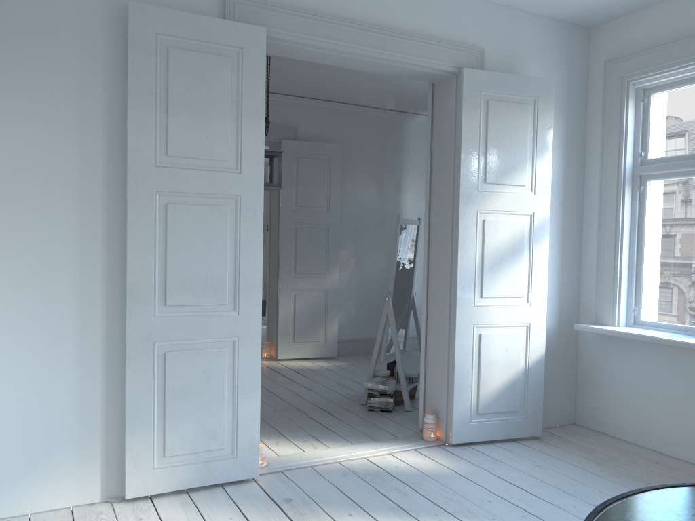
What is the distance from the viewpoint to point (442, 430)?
386cm

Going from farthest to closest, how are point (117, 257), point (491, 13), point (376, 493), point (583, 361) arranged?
point (583, 361) → point (491, 13) → point (376, 493) → point (117, 257)

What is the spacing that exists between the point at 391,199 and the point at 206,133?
431 cm

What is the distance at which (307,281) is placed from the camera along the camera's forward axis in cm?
649

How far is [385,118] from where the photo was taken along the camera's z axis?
22.9ft

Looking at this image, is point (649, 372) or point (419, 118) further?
point (419, 118)

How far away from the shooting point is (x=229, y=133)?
9.85 ft

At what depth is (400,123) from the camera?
708cm

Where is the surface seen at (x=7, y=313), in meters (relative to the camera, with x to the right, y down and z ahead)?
(-1.50, 0.18, 2.65)

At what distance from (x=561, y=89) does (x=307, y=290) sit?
3.37m

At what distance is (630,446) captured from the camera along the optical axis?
3.87 meters

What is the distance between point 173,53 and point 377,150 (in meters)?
4.28

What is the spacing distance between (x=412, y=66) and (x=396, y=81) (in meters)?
2.18

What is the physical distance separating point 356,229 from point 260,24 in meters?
3.90

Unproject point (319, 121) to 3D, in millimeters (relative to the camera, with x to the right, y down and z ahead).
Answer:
(-309, -1651, 6599)

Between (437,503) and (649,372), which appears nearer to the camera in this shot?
(437,503)

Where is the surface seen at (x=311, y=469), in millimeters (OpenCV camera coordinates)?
(-202, 1101, 3353)

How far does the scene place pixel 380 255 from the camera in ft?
23.1

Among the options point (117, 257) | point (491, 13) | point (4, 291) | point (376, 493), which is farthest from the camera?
point (491, 13)

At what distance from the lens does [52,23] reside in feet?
8.80

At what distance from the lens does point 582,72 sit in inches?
166

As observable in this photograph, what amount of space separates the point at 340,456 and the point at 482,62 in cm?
257

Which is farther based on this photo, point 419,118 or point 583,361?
point 419,118
